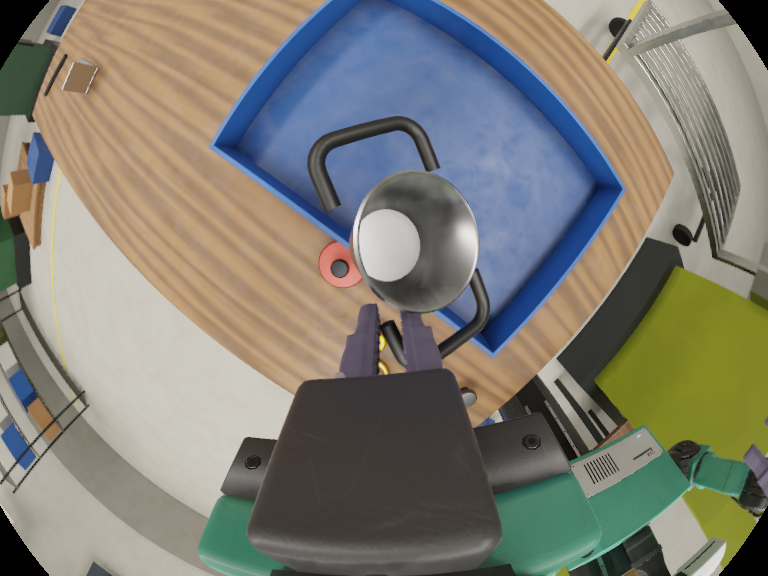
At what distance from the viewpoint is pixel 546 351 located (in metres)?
0.456

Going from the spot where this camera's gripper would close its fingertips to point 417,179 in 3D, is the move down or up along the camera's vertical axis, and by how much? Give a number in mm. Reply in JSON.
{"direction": "up", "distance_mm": 78}

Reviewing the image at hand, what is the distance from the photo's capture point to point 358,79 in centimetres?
29.8

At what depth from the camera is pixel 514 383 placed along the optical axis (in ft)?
1.582

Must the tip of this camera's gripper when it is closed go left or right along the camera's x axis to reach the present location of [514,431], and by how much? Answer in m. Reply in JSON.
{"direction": "right", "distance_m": 0.027}

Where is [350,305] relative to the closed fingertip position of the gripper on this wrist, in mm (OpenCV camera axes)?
(-58, 12, 259)

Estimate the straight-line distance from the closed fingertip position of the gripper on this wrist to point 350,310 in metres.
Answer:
0.269

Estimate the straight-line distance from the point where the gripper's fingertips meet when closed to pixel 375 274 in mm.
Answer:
33

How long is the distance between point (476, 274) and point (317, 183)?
115 mm

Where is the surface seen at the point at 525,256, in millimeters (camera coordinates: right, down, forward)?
(226, -50, 382)

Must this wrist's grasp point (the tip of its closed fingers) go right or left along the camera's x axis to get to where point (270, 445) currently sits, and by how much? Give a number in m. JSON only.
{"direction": "left", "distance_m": 0.033}

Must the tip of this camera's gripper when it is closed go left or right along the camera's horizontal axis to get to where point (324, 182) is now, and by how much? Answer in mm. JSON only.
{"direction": "left", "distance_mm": 34}

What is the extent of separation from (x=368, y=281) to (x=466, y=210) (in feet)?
0.248

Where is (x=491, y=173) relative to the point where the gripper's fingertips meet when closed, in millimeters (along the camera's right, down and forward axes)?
(153, -183, 174)

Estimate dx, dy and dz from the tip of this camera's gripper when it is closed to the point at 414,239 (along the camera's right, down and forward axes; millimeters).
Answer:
(19, -52, 27)

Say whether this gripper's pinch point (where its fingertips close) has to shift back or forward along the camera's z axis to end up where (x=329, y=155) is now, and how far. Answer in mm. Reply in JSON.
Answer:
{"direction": "forward", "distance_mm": 170}

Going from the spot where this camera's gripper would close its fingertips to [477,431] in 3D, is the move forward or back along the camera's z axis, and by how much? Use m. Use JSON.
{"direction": "back", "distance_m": 0.113}

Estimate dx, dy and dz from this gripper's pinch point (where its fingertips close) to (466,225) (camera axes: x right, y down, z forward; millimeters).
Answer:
(48, -55, -10)

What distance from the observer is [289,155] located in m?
0.337

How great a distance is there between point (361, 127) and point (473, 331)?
0.145m
